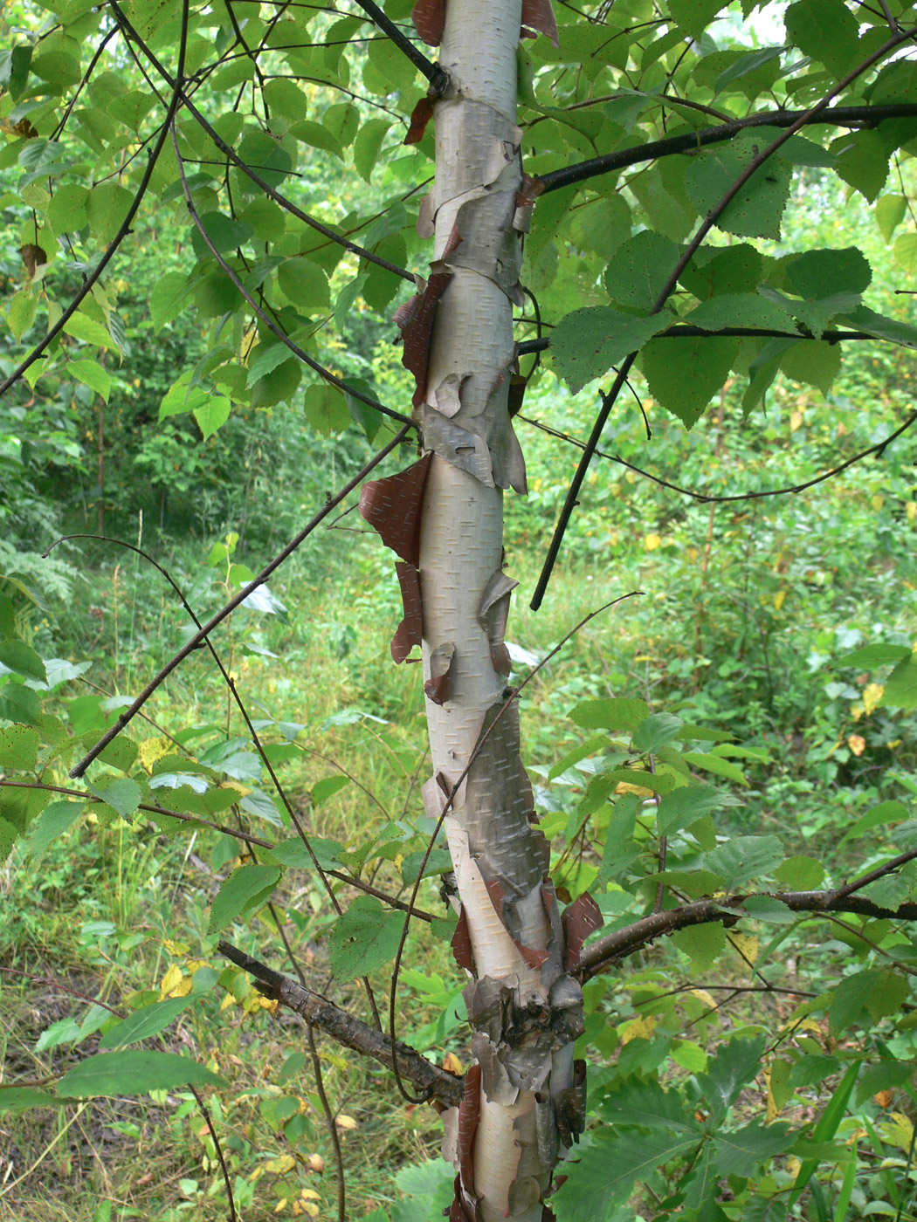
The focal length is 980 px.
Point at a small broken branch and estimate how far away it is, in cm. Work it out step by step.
Pixel: (350, 1029)
Edges: (217, 946), (460, 1097)
Span in the image = sqrt((460 - 217)**2 + (1097 - 946)**2) = 286 px
Physical span ~ 26.7 cm
Depth = focal length * physical span / span in the image = 980 * 26.7 / 286 = 91.5 cm
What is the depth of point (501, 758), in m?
0.828
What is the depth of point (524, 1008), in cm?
82.8
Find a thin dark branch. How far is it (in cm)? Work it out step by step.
Pixel: (721, 332)
Edges: (516, 346), (880, 341)
Span in the image = sqrt((880 - 516)**2 + (346 - 341)**2) = 364 px
Physical span ~ 28.3 cm
Depth = focal length * physical span / span in the image = 980 * 28.3 / 364 = 76.2 cm
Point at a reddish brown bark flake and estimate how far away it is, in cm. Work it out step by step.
Pixel: (421, 330)
Edges: (415, 406), (434, 271)
Span in the image = sqrt((434 - 415)**2 + (406 - 271)**2) = 136 px
Physical span ~ 11.0 cm
Depth = focal length * physical span / span in the image = 980 * 11.0 / 136 = 79.3 cm
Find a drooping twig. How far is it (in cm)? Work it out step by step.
Pixel: (234, 604)
Edges: (70, 775), (407, 428)
Span in the image = sqrt((407 - 70)**2 + (775 - 428)**2) = 484 px
Physical span ~ 41.0 cm
Depth = focal length * physical span / span in the image = 980 * 41.0 / 484 = 83.0 cm
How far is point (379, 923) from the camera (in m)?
0.875
